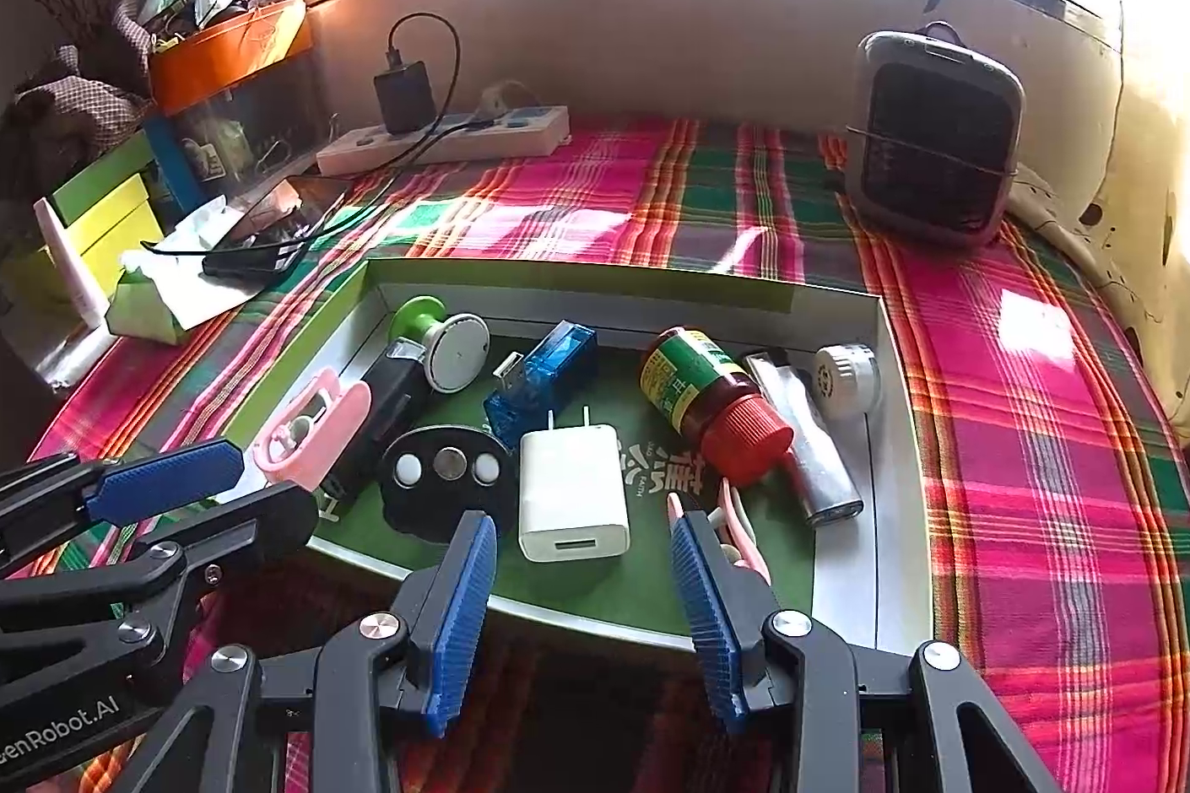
[request] How far should the jaws open to grab the white square wall charger @ (575, 493) in centimetres? Number only.
[reply] 3.3
[request] Please compare the silver metal tube @ (811, 442) and the grey small heater @ (933, 138) and say which is nearer to the camera.
[reply] silver metal tube
[request] Say how far the white square wall charger @ (575, 493) is from the silver metal tube @ (811, 442). [centimetres] Number only.
[reply] 8.6
[request] Let me know the depth of the small white round knob @ (845, 374). [centimetres] Number only.
[reply] 17.2
